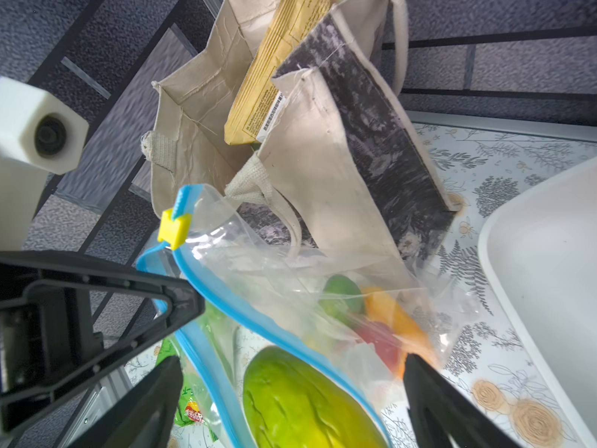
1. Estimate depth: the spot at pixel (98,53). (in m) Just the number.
0.401
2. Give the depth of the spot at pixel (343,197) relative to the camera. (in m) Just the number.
0.256
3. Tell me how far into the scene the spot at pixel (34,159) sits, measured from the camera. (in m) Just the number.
0.109
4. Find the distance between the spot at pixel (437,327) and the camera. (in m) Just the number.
0.334
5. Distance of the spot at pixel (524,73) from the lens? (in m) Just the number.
0.363
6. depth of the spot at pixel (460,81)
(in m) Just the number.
0.415
